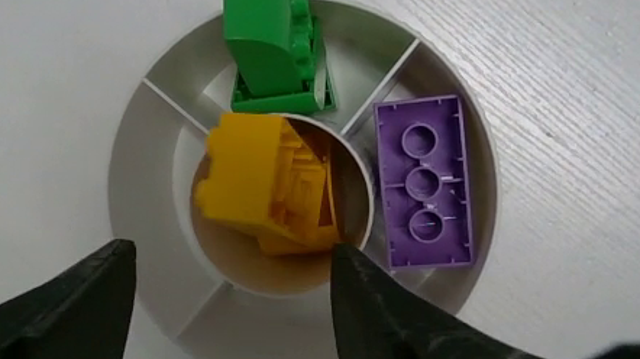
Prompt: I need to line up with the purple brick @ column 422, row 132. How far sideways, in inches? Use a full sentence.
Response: The horizontal offset in the image from the tool tip to the purple brick @ column 422, row 132 is 2.7 inches right.

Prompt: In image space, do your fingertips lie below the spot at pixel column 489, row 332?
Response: No.

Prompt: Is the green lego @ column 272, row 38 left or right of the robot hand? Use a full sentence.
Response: Relative to the gripper, the green lego @ column 272, row 38 is on the right.

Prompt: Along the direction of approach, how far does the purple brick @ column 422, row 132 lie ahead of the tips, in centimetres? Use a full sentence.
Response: The approach-axis offset between the TCP and the purple brick @ column 422, row 132 is 7.0 centimetres.

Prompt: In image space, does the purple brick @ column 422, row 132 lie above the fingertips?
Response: Yes.

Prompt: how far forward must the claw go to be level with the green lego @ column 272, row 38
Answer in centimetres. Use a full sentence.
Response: Counting only the direction the gripper points, the green lego @ column 272, row 38 is ahead of the jaw tips by 6.0 centimetres.

